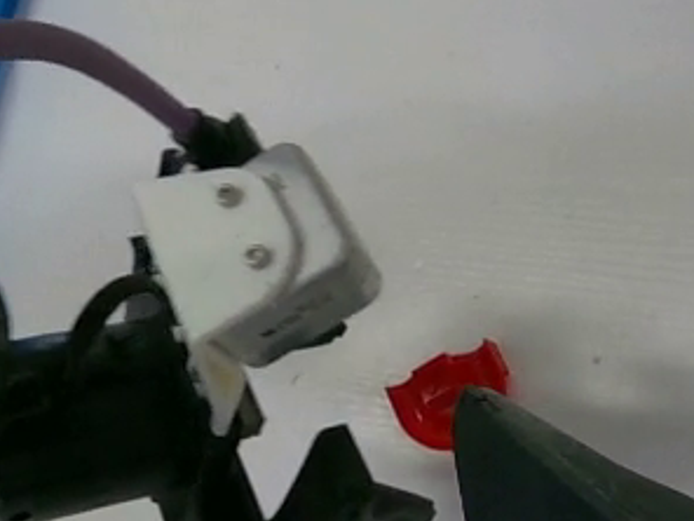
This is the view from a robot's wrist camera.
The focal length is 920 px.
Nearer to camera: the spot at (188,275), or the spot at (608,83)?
spot at (188,275)
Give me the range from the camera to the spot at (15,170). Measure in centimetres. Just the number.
63.1
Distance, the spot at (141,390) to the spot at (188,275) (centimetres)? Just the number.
6.5
